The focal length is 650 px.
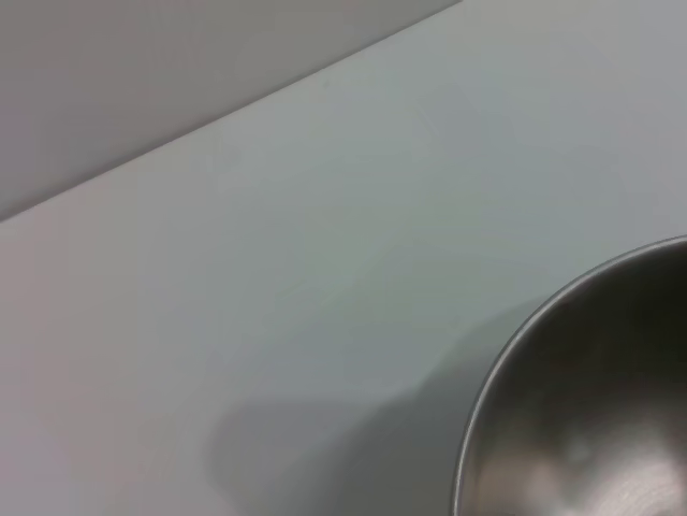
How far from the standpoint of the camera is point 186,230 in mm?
370

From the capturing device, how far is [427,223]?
35.5cm

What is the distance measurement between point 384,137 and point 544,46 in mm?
125

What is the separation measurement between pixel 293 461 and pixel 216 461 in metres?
0.04

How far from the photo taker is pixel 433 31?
0.44 metres

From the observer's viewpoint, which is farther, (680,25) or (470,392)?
(680,25)

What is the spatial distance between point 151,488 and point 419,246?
17.4 centimetres

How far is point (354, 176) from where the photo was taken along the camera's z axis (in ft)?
1.24

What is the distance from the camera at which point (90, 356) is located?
1.085 feet

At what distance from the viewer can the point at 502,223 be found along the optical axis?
0.35 m

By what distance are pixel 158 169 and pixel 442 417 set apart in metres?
0.23

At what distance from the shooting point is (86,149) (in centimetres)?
38.0

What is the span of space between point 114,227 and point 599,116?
0.29 m

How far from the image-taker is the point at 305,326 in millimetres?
327

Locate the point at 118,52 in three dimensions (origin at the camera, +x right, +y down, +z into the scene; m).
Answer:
(-0.114, -0.109, 0.345)

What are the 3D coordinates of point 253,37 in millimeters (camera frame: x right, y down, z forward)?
(-48, -131, 386)

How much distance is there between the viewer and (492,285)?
329mm

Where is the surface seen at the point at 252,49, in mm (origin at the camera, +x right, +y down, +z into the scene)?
(-50, -126, 392)

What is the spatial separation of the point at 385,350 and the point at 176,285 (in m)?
0.12
